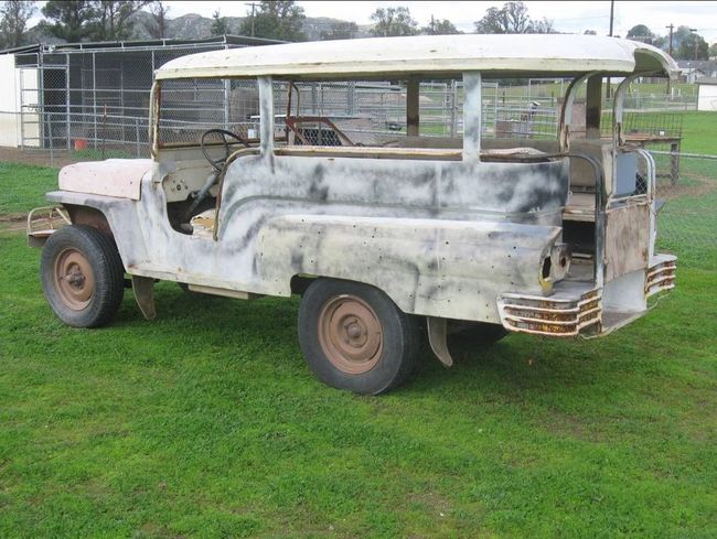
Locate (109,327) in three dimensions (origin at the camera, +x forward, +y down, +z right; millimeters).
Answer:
(7652, 478, -2034)

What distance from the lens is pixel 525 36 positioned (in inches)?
212

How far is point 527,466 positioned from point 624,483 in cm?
51

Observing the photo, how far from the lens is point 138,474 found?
4.89 metres

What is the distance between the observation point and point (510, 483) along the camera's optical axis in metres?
4.79

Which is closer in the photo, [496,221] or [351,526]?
[351,526]

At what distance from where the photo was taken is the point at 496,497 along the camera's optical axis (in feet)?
15.2

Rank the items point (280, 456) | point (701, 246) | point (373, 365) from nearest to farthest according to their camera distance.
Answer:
1. point (280, 456)
2. point (373, 365)
3. point (701, 246)

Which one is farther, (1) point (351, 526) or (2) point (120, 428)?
(2) point (120, 428)

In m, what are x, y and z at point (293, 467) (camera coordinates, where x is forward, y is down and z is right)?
(4.98, 1.06, -0.34)

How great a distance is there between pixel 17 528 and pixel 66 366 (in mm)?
2473

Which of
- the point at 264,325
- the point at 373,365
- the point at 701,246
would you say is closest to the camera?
the point at 373,365

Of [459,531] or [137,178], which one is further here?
[137,178]

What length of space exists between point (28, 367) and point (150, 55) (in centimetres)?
2302

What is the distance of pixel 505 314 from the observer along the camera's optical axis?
5.25 metres

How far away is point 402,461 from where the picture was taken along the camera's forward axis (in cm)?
509

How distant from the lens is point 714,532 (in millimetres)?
4301

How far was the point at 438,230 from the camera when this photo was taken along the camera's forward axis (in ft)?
17.9

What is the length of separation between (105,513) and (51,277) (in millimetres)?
3720

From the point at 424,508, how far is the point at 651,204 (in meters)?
2.79

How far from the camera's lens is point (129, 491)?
4.72m

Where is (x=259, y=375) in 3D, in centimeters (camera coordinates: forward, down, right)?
(652, 74, -69)

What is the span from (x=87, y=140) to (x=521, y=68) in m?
20.8
